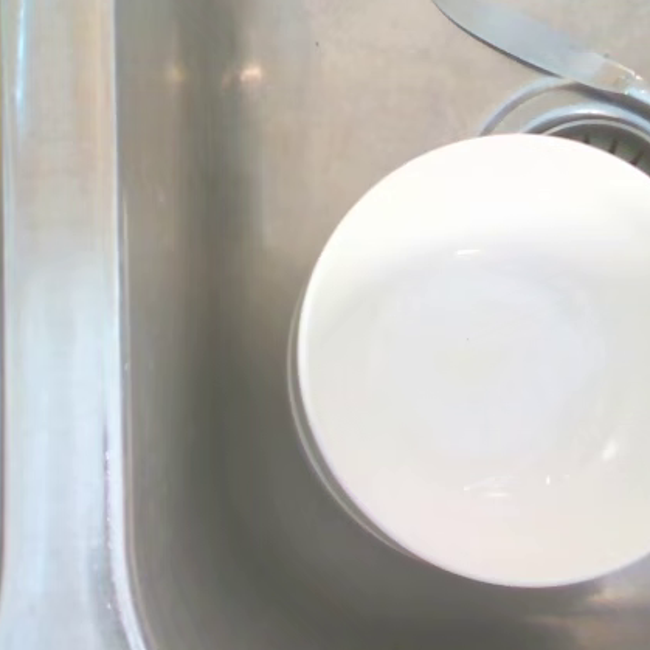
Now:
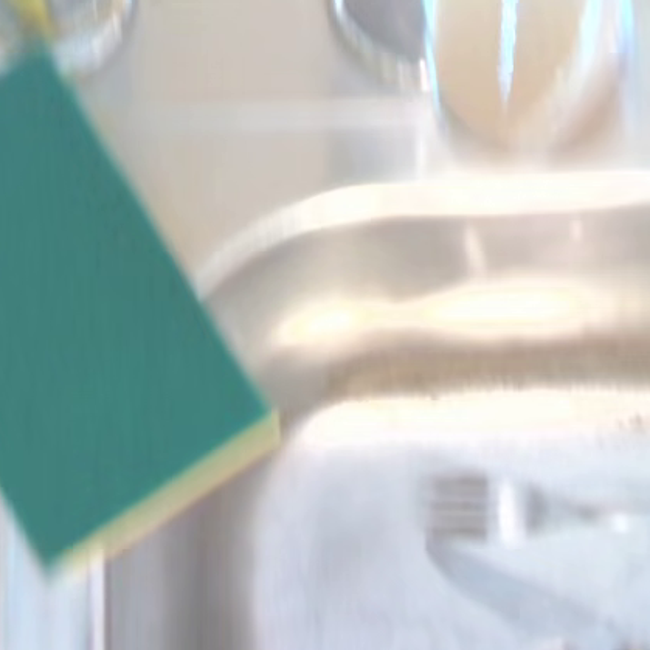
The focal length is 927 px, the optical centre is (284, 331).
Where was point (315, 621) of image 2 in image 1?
[316, 52]
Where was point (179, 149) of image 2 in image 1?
out of view
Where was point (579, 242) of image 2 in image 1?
out of view
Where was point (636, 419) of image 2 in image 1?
out of view
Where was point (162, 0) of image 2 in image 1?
out of view
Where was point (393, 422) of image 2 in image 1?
out of view
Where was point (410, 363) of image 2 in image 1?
out of view
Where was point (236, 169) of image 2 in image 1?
out of view
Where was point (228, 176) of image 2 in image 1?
out of view
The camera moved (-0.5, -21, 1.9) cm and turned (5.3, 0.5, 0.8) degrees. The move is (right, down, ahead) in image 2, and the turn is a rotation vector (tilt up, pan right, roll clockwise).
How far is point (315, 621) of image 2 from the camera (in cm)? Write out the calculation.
Same point in image 1: (316, 52)
Lens distortion: small
With the camera's turn undone = (316, 52) rotated by (-5.3, -0.5, -0.8) degrees = (304, 143)
Disparity in y = 143 - 621 = -478 px
Pixels from centre = 143 - 331 = -188 px
Depth = (focal length * move down - pixels from centre * move ahead) / disparity = (927 * (-21) - (-188) * 1.9) / (-478) = (-19467 - (-357.2)) / (-478) = -19109.8 / (-478) = 40.0 cm
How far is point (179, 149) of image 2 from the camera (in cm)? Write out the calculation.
Same point in image 1: out of view, so can't triangulate
Depth ~ 43.0 cm
